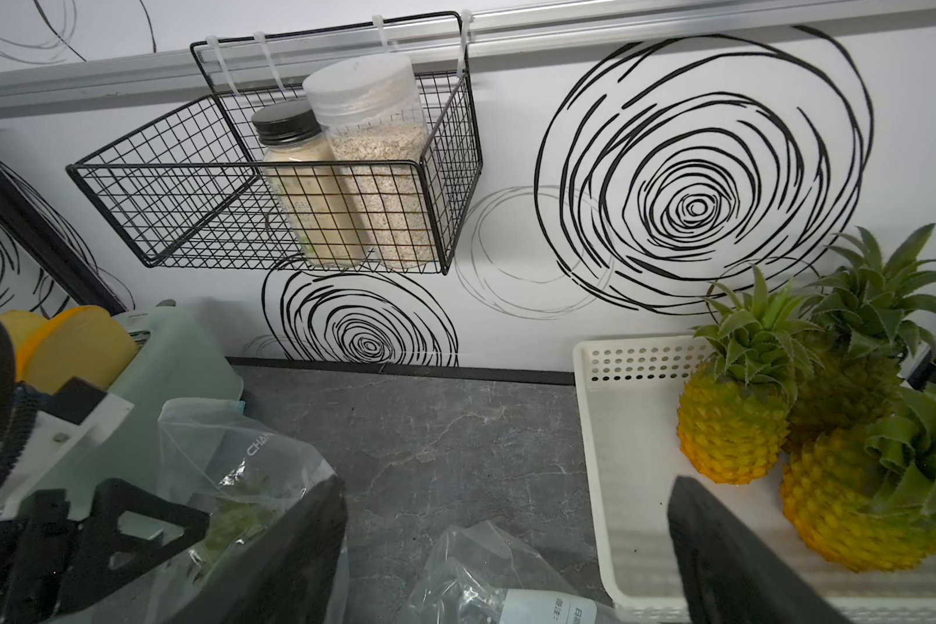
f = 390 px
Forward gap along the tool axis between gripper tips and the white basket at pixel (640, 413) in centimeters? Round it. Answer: 31 cm
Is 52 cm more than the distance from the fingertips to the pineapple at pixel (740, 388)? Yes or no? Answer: yes
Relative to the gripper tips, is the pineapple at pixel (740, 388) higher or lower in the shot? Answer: higher
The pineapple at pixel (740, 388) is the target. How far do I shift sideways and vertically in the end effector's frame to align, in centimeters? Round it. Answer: right by 22 cm, then down by 16 cm
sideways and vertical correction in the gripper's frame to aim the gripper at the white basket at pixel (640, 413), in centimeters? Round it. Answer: right by 17 cm, then down by 28 cm
